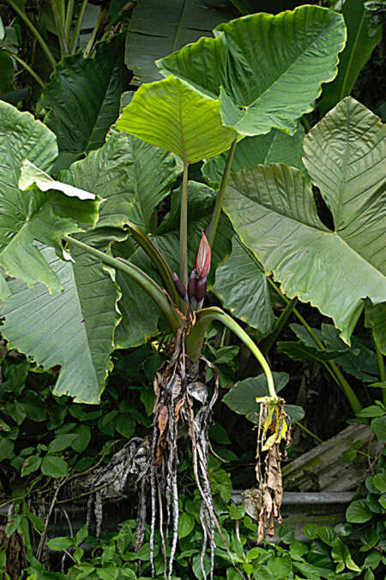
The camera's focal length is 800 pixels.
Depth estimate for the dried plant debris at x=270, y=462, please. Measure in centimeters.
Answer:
Roughly 203.8 centimeters.
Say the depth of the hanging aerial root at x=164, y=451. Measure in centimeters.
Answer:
Roughly 223.4 centimeters.
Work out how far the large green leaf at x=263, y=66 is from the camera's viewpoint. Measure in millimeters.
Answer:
Roughly 2288 millimeters.
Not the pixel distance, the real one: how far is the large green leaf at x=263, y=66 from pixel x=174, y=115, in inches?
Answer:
Roughly 17.3 inches.
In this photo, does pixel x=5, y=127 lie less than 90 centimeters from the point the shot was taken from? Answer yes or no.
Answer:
No.
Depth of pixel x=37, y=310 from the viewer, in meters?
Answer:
Roughly 2.208 meters.
